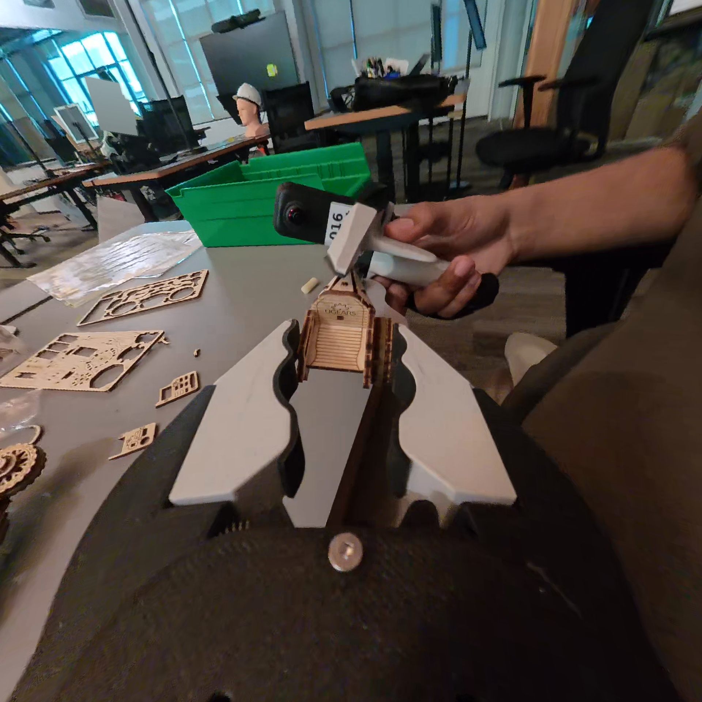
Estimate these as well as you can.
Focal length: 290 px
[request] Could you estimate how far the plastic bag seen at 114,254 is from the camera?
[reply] Its depth is about 609mm.
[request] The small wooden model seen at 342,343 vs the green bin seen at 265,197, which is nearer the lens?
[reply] That's the small wooden model.
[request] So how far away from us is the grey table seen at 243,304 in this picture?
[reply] I'd estimate 374mm.
